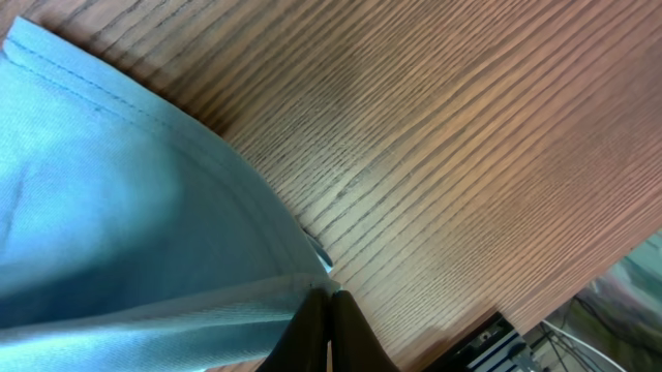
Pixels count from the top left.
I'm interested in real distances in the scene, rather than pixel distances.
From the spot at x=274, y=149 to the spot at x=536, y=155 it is 178 millimeters.
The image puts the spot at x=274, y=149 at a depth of 174 millimeters.
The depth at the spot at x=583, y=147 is 237 millimeters.
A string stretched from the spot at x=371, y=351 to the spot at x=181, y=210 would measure 128 millimeters.
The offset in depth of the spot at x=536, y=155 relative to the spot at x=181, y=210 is 68 millimeters.
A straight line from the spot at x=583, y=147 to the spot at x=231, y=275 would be 251 millimeters long.
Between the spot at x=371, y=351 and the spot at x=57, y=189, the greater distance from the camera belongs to the spot at x=57, y=189.
